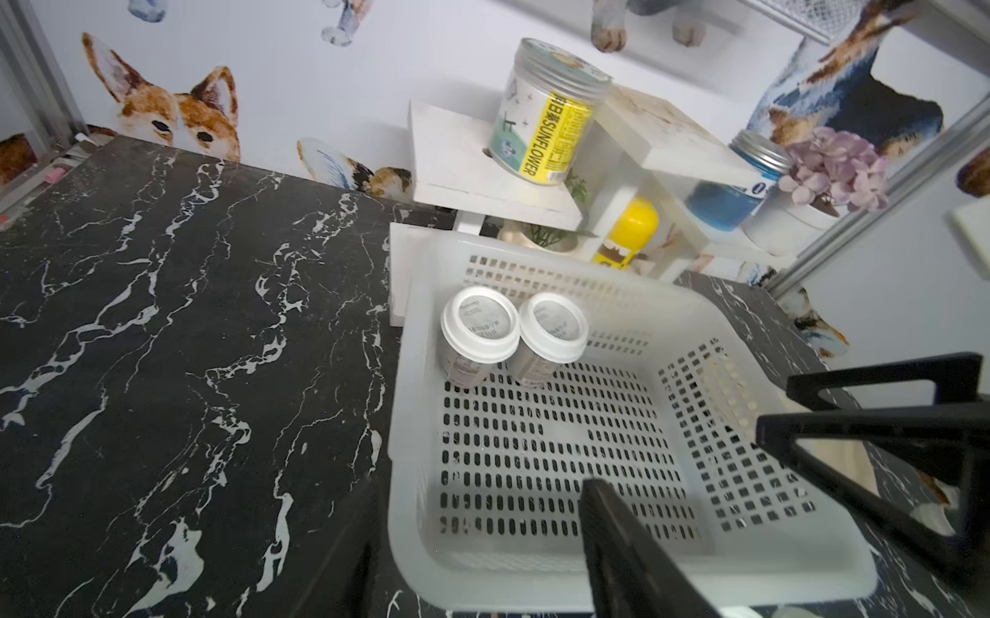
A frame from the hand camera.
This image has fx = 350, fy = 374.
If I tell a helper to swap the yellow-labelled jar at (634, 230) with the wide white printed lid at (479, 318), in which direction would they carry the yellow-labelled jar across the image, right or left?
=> left
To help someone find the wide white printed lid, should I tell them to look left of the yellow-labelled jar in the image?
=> yes
